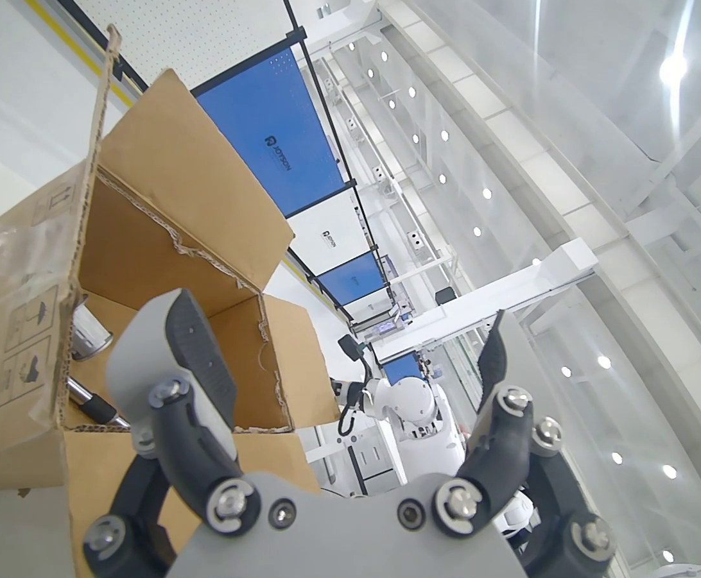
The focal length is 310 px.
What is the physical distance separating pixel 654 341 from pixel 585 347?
137.9cm

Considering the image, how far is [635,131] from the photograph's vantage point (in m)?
4.259

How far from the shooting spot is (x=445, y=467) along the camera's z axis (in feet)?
1.482

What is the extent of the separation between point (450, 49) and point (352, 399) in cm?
848.7

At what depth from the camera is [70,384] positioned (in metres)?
0.296

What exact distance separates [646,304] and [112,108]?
715.4 cm

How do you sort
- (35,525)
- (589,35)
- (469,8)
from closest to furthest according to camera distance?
(35,525)
(589,35)
(469,8)

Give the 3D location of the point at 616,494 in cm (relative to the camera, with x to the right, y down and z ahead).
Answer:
(499.2, 387.2, 523.1)

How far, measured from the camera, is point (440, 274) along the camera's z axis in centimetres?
751.4

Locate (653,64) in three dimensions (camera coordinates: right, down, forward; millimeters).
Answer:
(3942, -2940, 3588)

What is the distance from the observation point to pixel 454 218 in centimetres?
782.0

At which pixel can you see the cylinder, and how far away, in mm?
(86,338), 310 mm

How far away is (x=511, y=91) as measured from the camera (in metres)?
6.032

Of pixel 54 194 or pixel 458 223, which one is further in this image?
pixel 458 223

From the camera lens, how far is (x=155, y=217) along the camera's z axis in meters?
0.335

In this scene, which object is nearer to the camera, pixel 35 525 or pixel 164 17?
pixel 35 525

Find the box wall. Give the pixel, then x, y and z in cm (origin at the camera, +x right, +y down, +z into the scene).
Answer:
(187, 170), at (-18.5, -13.4, 34.3)

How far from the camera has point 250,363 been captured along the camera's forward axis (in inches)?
18.87

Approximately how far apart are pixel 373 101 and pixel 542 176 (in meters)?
4.940
